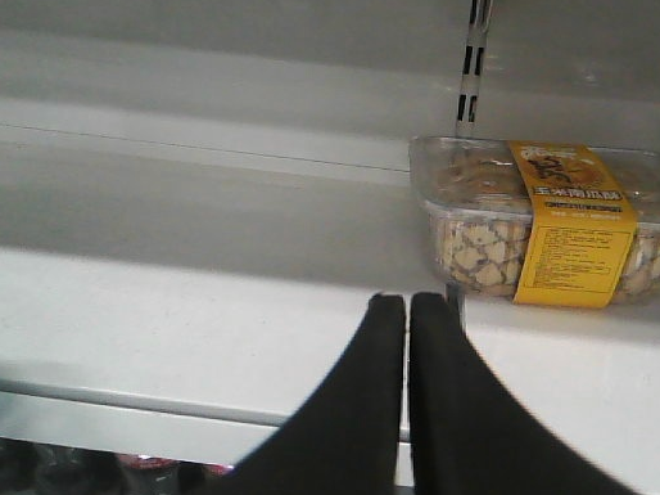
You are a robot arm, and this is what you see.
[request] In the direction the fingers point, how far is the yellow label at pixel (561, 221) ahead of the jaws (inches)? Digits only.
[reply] 12
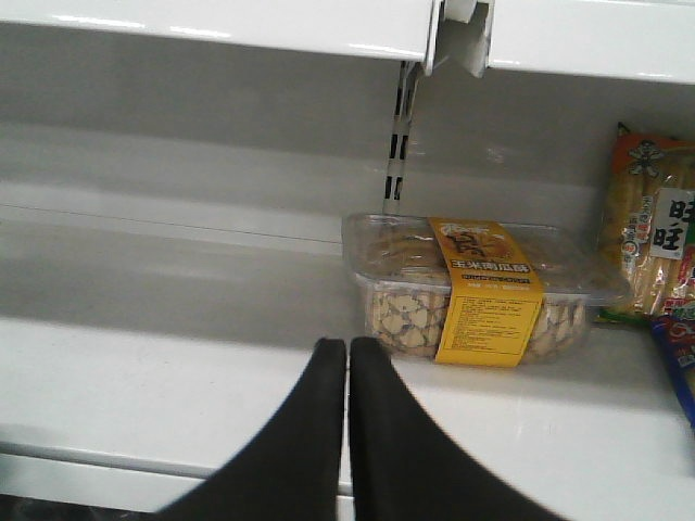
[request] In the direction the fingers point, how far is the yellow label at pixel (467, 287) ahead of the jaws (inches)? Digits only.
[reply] 11
